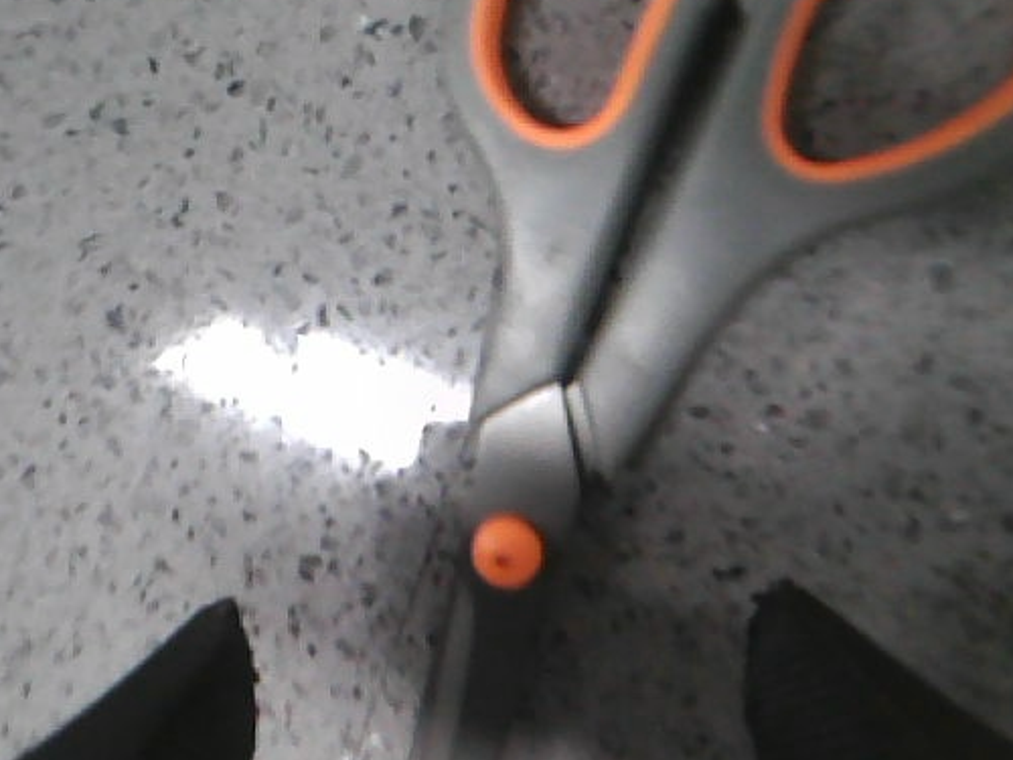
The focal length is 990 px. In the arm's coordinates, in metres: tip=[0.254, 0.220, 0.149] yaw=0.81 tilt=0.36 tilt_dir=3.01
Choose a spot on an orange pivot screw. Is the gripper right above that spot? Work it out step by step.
Orange pivot screw: at (509, 544)
Spot straight below the gripper: (553, 609)
Offset right in the picture ~ -0.005 m
Offset up in the picture ~ 0.011 m
Picture right, in the arm's axes = (cos(yaw), sin(yaw)) = (cos(0.81), sin(0.81)) = (0.689, 0.724)
Picture up, in the arm's axes = (-sin(yaw), cos(yaw)) = (-0.724, 0.689)
Move = offset right * picture right + offset up * picture up = -0.005 * (0.689, 0.724) + 0.011 * (-0.724, 0.689) = (-0.011, 0.004) m
Goal = tip + move = (0.254, 0.220) + (-0.011, 0.004) = (0.243, 0.224) m
Length of the move = sqrt((-0.011)**2 + 0.004**2) = 0.012 m
Lined up (within 0.02 m)? 0.012 < 0.02, so yes
